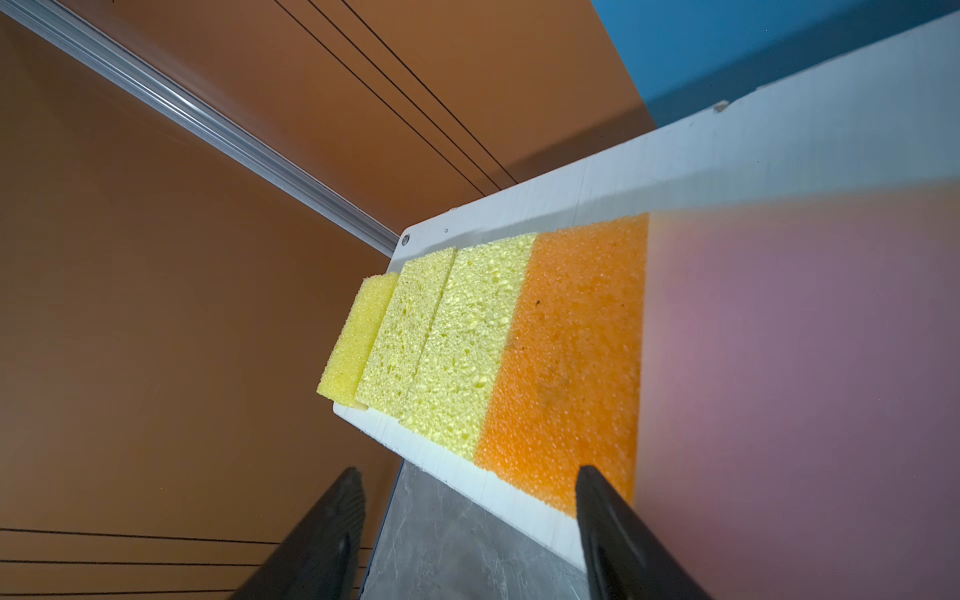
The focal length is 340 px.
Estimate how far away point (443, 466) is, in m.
0.192
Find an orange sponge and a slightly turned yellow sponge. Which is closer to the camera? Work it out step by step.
Orange sponge: pixel (565, 401), depth ~ 13.3 cm
Slightly turned yellow sponge: pixel (355, 342), depth ~ 30.3 cm
Comparison: 13.3 < 30.3
Answer: orange sponge
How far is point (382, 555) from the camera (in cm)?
69.1
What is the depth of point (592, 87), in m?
0.359
